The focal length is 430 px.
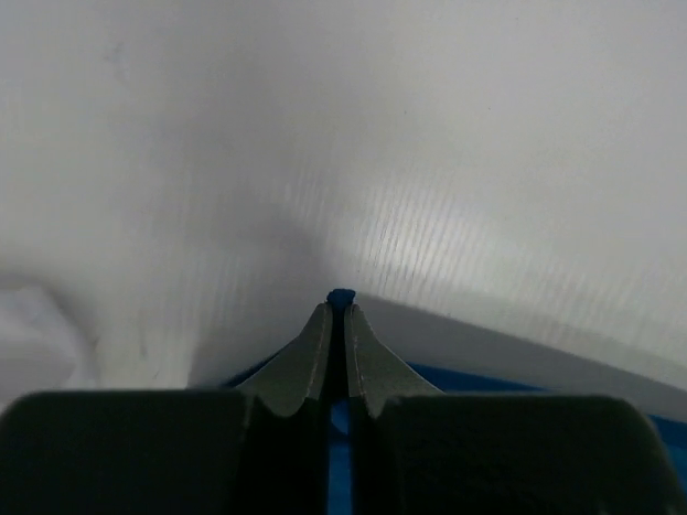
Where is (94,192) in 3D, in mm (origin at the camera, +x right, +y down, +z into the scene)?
(-92, -24, 159)

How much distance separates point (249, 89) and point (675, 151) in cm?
17.1

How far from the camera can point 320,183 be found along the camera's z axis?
165 mm

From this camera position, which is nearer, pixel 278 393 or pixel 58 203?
pixel 278 393

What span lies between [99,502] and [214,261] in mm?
146

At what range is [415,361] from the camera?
19.0 cm

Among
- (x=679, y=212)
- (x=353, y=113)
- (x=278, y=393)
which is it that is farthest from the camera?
(x=679, y=212)

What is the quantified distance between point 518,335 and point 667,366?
8.1 centimetres

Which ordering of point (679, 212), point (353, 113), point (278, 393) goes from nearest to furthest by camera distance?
point (278, 393)
point (353, 113)
point (679, 212)

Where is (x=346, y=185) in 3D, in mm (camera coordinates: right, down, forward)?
(1, -27, 166)

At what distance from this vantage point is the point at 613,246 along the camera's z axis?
18.5 centimetres

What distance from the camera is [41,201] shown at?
15.8 centimetres

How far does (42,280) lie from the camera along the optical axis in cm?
16.6

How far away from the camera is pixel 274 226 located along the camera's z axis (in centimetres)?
16.8

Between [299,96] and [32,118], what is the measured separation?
0.09 metres

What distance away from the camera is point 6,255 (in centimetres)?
16.2

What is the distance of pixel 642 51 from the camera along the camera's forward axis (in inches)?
6.40

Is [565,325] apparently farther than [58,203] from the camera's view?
Yes

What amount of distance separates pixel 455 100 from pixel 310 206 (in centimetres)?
6.7

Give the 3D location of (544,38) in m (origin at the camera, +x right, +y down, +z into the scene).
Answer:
(0.074, -0.081, 0.158)

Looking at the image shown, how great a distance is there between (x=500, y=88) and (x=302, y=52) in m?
0.07

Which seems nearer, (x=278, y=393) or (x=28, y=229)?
(x=278, y=393)

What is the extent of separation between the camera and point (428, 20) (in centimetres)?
15.3
